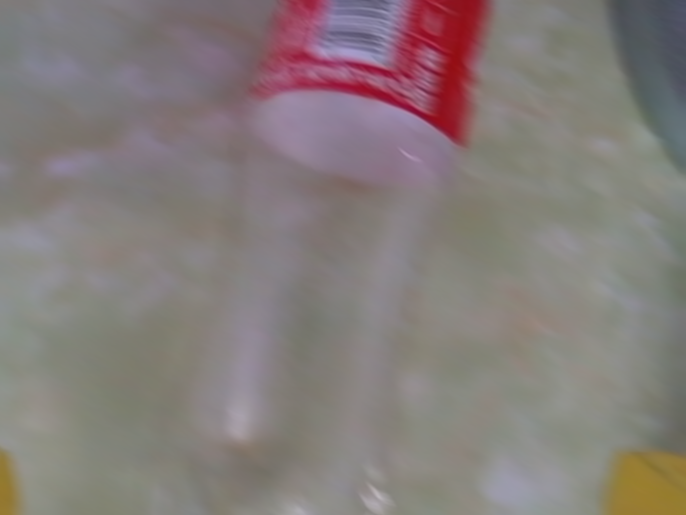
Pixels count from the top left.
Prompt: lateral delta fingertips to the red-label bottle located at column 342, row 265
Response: Right by 1.0 cm

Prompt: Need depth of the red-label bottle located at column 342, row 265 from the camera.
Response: 20.6 cm

